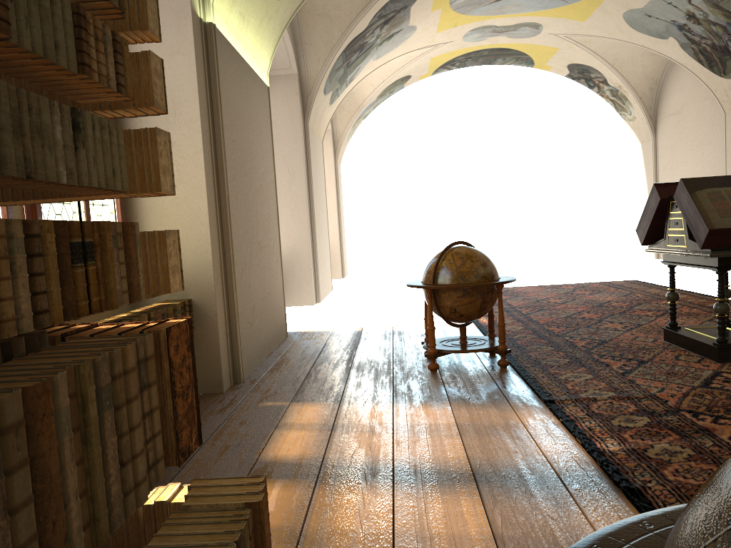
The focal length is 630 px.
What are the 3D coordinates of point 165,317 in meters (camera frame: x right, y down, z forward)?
(-1.88, 0.29, 5.96)

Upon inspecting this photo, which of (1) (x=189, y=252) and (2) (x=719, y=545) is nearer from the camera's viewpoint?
(2) (x=719, y=545)

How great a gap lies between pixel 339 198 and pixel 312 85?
835cm

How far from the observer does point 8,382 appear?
1.75m

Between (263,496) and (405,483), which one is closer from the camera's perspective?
(263,496)

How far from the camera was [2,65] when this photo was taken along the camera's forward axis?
73.5 inches

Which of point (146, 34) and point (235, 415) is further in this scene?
point (235, 415)

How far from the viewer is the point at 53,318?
177 cm

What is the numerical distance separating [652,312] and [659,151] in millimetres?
13788

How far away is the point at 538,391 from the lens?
19.5 feet

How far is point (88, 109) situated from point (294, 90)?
1221 cm

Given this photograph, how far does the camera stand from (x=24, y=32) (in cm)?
171

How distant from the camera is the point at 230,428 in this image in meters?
5.47

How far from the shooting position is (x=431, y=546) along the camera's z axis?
3237 millimetres

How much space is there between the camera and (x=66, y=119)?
2024 mm

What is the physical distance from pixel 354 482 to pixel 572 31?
18464 mm

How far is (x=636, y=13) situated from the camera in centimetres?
1657

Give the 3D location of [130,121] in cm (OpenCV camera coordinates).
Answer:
(-243, -171, 657)

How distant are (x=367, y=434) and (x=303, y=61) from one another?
11132 millimetres

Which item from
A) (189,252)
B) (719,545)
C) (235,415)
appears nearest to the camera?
(719,545)

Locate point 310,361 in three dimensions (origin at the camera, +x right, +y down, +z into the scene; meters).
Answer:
(-0.70, 0.96, 8.16)

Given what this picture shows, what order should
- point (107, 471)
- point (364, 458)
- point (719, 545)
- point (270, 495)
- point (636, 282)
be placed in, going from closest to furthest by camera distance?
point (719, 545) < point (107, 471) < point (270, 495) < point (364, 458) < point (636, 282)

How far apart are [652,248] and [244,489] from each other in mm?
6642
